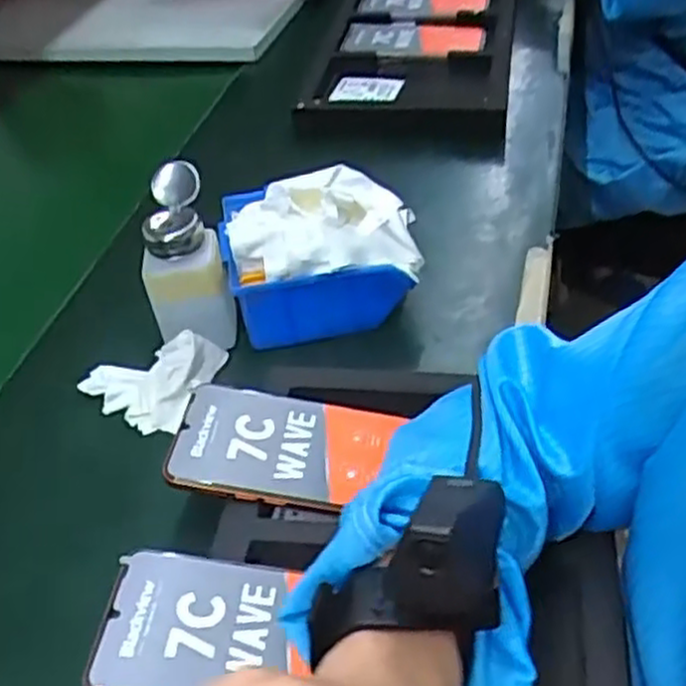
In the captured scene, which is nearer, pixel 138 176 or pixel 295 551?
pixel 295 551

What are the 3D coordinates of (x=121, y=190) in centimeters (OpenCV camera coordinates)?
(-39.3, -27.2, 140.3)

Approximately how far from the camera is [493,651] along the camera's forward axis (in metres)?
0.292

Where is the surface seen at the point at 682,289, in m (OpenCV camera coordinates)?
(0.143, -0.022, 0.319)

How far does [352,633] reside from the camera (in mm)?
276

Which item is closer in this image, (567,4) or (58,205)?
(567,4)

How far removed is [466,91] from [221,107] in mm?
280

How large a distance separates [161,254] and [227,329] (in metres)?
0.072

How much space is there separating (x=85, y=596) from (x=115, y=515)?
0.172 feet

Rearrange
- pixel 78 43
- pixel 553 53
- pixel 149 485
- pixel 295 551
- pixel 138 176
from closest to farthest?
pixel 295 551, pixel 149 485, pixel 553 53, pixel 78 43, pixel 138 176

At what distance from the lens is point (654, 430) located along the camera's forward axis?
0.316 metres

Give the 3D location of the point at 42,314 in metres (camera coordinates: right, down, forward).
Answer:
(-0.674, -0.064, 1.779)

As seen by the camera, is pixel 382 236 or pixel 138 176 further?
pixel 138 176

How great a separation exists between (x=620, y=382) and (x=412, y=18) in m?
0.656

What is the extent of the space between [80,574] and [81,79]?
0.712 metres

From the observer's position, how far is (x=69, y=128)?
1151 millimetres

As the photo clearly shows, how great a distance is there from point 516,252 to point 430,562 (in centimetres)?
43.2

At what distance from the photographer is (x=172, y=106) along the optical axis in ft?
3.472

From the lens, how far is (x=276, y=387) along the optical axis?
1.623 feet

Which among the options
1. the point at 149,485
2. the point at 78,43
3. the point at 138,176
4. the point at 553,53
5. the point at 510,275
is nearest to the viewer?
the point at 149,485

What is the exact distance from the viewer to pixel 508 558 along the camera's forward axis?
30.9 cm

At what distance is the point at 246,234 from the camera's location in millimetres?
531

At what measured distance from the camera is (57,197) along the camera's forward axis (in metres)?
1.399
